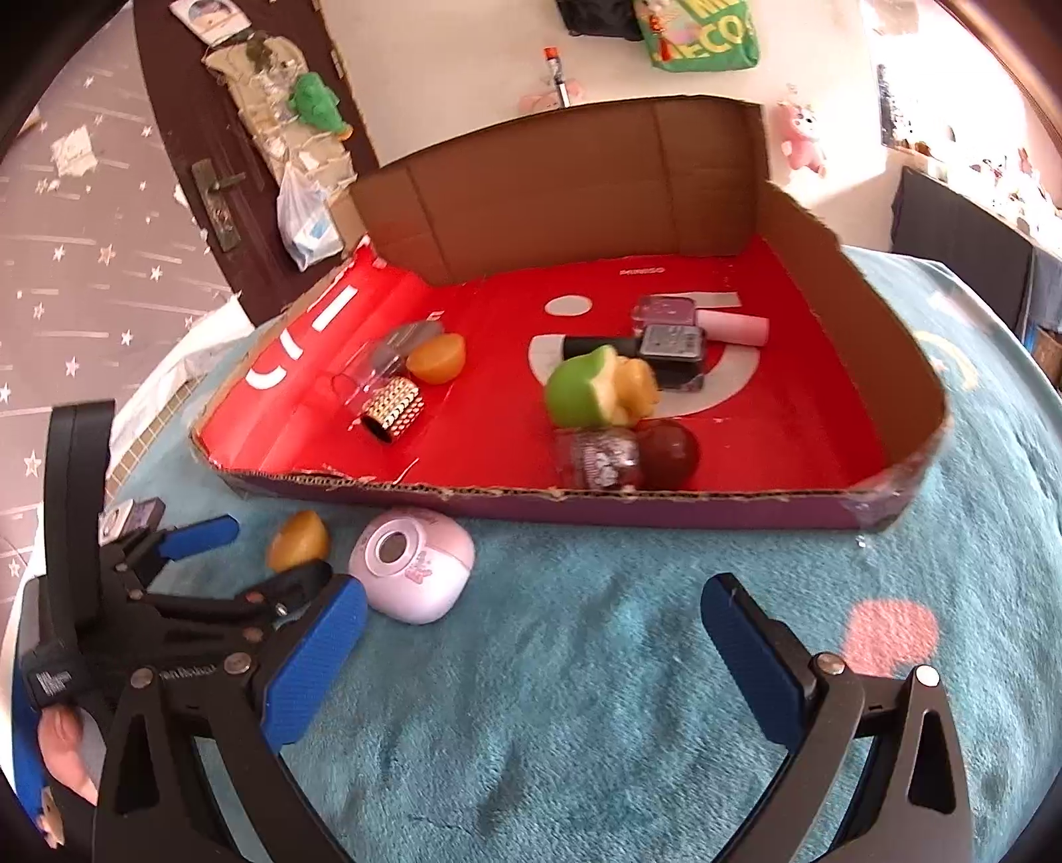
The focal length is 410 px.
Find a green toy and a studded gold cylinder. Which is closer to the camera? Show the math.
Green toy: at (603, 388), depth ≈ 15.7 cm
Studded gold cylinder: at (396, 405), depth ≈ 20.9 cm
Depths: 15.7 < 20.9
Closer to the camera: green toy
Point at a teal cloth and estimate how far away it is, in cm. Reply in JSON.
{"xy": [569, 714], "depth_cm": 11.3}
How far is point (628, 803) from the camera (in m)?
0.088
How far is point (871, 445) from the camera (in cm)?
11.7
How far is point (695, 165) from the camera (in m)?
0.228
